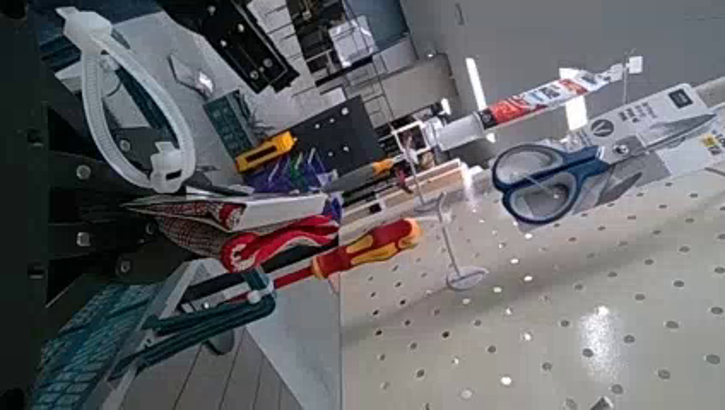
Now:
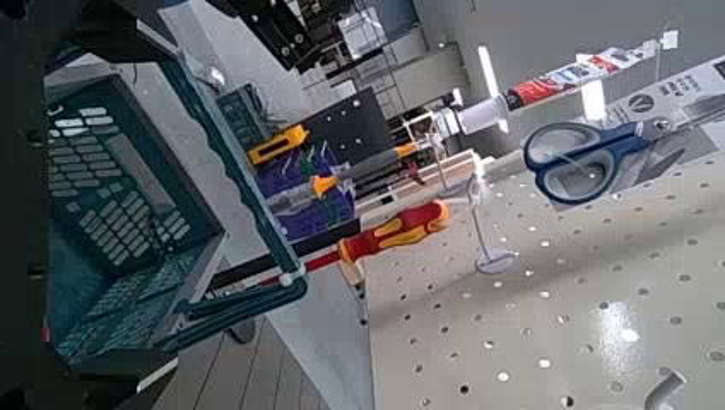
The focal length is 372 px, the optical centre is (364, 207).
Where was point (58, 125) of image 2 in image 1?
hidden
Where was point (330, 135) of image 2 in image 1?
[319, 142]
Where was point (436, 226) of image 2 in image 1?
[407, 243]
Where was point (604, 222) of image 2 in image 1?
[569, 241]
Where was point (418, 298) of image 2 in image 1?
[389, 313]
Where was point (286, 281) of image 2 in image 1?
[254, 298]
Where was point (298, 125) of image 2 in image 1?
[286, 132]
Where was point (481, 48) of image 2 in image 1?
[469, 60]
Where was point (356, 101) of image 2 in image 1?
[345, 109]
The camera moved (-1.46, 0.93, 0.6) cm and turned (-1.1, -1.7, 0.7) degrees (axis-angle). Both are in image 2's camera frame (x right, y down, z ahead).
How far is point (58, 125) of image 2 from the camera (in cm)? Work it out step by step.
Match in image 1: hidden, so can't triangulate
Depth by eye ≈ 37.5 cm
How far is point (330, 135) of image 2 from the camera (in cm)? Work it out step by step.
Match in image 1: (319, 142)
Lens distortion: small
With the camera's turn undone = (319, 142) rotated by (1.1, 1.7, -0.7) degrees = (329, 135)
Parallax in x = 329 − 330 = -1 px, too small to triangulate
Depth by eye ≈ 320.1 cm
